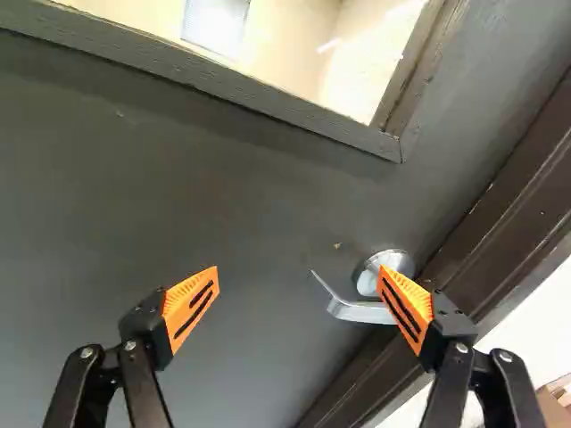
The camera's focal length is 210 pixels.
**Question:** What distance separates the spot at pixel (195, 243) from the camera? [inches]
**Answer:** 8.4 in

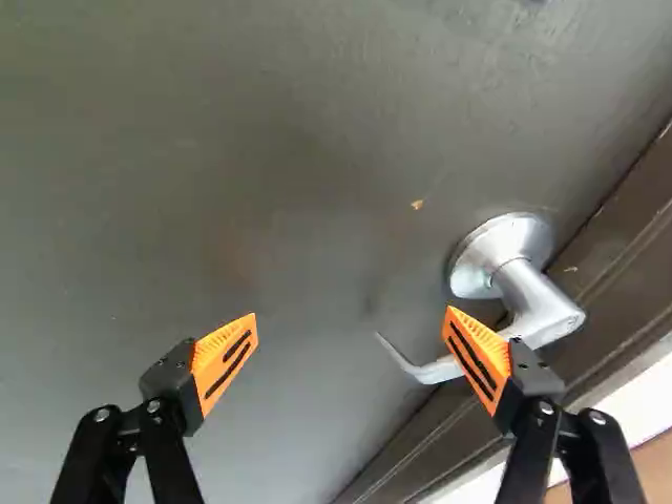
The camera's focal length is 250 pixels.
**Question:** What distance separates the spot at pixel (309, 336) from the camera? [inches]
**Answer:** 8.6 in

